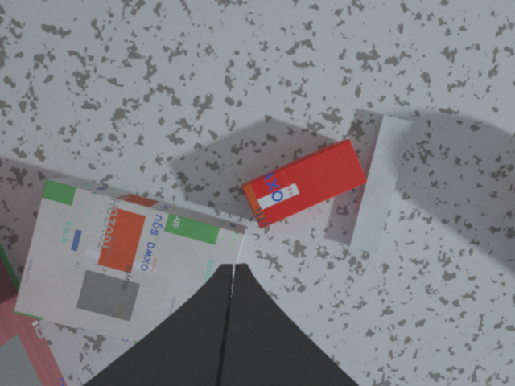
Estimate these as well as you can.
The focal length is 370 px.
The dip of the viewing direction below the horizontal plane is 84 degrees.
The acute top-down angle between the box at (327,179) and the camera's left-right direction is 24 degrees.
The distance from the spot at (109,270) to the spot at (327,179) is 14.4 cm.
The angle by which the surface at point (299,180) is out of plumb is 90 degrees.
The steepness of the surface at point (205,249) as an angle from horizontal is 0 degrees.
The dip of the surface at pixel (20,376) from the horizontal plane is 90 degrees.
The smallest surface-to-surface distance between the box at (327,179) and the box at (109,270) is 0.9 cm.
